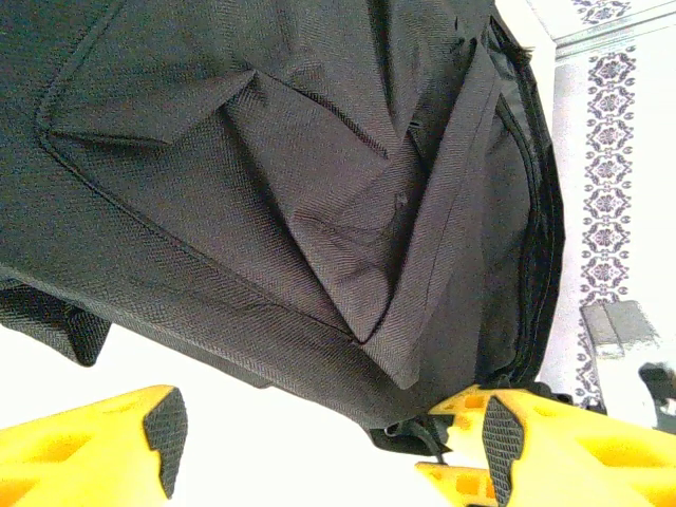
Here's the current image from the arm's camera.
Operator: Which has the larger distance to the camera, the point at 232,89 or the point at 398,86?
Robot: the point at 398,86
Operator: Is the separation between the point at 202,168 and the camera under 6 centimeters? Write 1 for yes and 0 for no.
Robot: 0
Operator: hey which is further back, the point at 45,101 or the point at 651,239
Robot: the point at 651,239
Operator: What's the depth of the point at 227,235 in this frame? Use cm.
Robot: 14.7 centimeters
